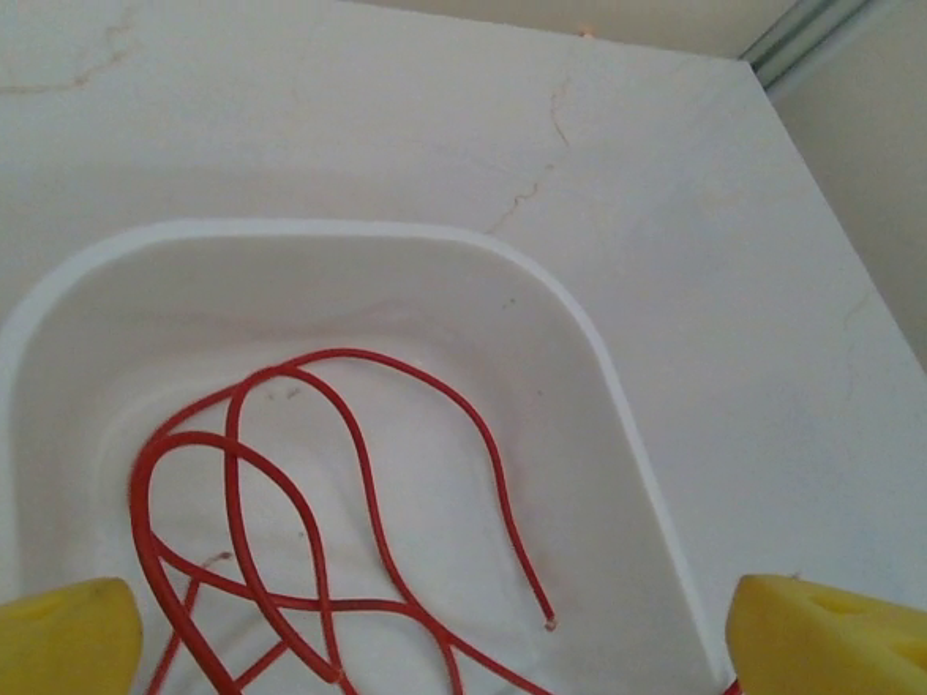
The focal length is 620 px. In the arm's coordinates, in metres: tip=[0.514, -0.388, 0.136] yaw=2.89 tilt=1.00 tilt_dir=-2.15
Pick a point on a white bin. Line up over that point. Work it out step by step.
White bin: at (311, 234)
Spot straight below the gripper: (268, 650)
Gap right in the picture: about -0.014 m (measured in the arm's xy plane; from this camera angle, the point appears right of the landing spot)
Gap up in the picture: about 0.096 m
Picture right, in the arm's axes = (cos(yaw), sin(yaw)) = (cos(2.89), sin(2.89)) = (-0.969, 0.249)
Picture up, in the arm's axes = (-sin(yaw), cos(yaw)) = (-0.249, -0.969)
Move = gap right * picture right + gap up * picture up = -0.014 * (-0.969, 0.249) + 0.096 * (-0.249, -0.969) = (-0.010, -0.097) m
New position = tip + move = (0.514, -0.388) + (-0.010, -0.097) = (0.504, -0.485) m
Distance to move = sqrt((-0.010)^2 + (-0.097)^2) = 0.098 m
Lined up before the move (within 0.02 m)? 0.098 >= 0.02, so no
